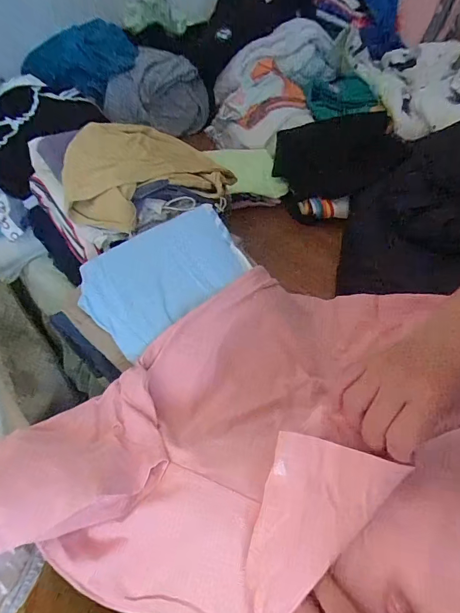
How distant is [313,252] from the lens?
2.770ft

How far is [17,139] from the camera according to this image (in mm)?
770

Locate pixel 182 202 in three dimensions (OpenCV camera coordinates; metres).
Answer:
(-0.076, -0.165, 0.610)

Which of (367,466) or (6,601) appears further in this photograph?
(6,601)

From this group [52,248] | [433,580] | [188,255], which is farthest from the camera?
[52,248]

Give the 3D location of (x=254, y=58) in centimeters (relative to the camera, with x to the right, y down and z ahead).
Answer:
(7.5, -74.5, 115.5)

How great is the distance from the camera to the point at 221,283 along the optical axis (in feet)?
1.721

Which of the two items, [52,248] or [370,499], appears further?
[52,248]

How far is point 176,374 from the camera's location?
1.443ft

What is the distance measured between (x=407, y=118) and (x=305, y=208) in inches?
15.53

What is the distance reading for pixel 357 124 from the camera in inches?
36.67

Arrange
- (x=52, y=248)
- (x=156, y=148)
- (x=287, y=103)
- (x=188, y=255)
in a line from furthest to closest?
(x=287, y=103) > (x=52, y=248) > (x=156, y=148) > (x=188, y=255)

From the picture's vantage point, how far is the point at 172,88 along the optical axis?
1.077 metres

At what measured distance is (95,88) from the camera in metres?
1.044

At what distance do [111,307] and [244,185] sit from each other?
50.4cm

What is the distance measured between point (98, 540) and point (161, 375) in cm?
16.6

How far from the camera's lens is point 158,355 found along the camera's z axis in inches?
17.56

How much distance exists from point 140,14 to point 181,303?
3.471 feet

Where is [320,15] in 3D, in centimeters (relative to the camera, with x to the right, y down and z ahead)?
(29.6, -95.2, 125.6)

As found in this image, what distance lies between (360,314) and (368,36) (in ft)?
4.014

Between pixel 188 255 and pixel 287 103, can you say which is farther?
pixel 287 103

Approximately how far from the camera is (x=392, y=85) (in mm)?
1151

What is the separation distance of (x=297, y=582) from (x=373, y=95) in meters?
1.284
